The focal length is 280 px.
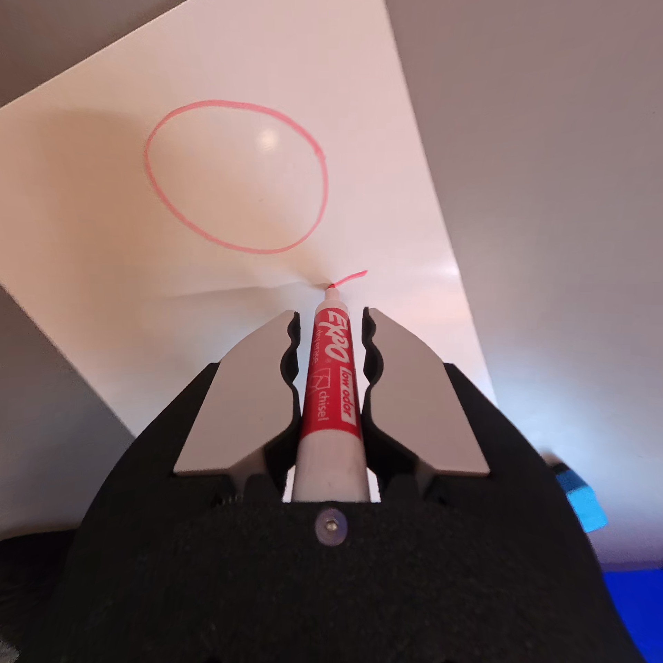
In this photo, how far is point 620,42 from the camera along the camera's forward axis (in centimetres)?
13.0

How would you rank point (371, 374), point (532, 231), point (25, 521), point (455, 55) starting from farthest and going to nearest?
point (25, 521) → point (532, 231) → point (455, 55) → point (371, 374)

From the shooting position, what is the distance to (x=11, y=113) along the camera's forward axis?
0.13 meters

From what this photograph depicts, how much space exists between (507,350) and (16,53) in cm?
29.0

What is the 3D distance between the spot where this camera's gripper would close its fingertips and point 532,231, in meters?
0.12

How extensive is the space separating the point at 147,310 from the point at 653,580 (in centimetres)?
48.1

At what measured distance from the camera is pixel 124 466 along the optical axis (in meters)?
0.06

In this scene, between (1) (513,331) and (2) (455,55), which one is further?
(1) (513,331)

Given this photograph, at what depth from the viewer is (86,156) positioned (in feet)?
0.44

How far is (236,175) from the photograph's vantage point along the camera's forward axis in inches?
5.48

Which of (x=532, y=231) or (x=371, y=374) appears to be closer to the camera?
(x=371, y=374)

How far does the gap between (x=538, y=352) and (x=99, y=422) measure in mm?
291

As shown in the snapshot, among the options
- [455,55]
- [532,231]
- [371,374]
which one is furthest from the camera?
[532,231]

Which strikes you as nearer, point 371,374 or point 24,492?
point 371,374

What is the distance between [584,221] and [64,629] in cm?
24.0

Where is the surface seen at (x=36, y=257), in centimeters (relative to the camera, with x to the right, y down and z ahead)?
(-15.6, -3.9, 14.7)

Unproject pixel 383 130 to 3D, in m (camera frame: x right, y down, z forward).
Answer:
(0.026, -0.098, 0.136)

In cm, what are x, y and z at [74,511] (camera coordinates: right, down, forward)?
(-19.1, 13.3, 20.6)

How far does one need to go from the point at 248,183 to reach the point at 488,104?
0.406 ft

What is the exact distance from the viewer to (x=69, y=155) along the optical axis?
133mm

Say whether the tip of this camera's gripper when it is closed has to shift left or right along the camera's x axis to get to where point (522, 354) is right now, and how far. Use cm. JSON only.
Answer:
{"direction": "right", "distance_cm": 12.6}

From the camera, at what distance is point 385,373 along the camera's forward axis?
0.09m

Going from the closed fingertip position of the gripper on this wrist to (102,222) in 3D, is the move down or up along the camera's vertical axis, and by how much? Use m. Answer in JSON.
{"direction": "up", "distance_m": 0.048}

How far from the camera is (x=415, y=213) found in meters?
0.15

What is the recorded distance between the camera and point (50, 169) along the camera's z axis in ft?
0.44

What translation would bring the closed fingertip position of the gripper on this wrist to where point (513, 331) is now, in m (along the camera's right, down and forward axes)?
(0.116, 0.008, 0.032)
